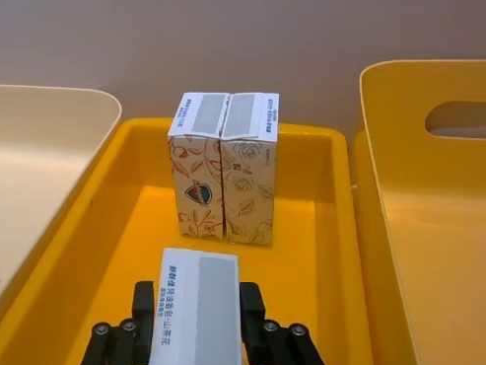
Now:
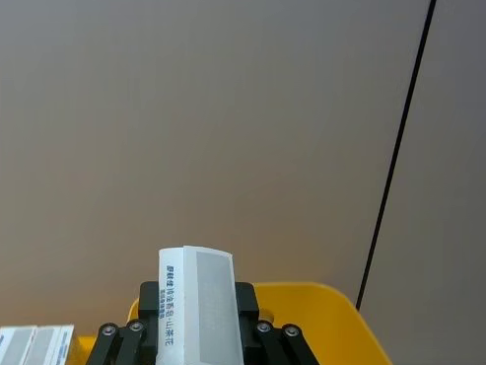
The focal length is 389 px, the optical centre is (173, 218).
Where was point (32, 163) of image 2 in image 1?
out of view
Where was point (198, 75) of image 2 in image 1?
out of view
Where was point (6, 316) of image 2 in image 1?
[177, 97]
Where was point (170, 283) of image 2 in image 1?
moved
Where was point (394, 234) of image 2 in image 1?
out of view
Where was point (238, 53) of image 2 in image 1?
out of view
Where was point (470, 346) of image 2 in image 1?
out of view
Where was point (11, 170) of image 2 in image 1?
out of view
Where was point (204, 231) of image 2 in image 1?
out of view
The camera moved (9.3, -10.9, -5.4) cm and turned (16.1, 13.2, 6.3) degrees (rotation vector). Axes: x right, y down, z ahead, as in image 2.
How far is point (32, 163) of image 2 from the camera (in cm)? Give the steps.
Same point in image 1: out of view, so can't triangulate
Depth by eye: about 32.4 cm
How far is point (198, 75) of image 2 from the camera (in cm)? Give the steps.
Same point in image 1: out of view, so can't triangulate
Depth by eye: about 28.3 cm
